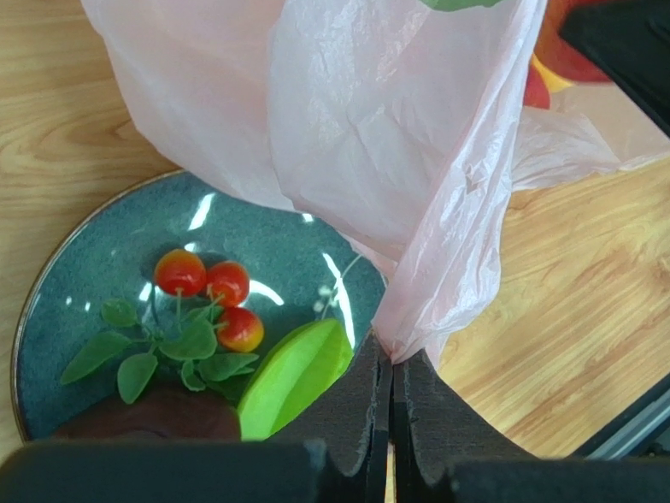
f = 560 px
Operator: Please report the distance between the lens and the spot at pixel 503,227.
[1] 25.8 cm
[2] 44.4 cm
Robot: 2
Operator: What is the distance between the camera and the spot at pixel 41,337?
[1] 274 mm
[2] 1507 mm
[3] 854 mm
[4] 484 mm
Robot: 1
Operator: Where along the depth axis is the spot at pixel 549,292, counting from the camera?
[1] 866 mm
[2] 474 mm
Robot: 2
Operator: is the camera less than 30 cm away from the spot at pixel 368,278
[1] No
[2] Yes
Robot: 1
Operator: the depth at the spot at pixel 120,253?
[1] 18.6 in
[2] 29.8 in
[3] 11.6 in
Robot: 3
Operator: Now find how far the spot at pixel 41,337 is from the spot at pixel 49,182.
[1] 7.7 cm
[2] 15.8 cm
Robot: 1
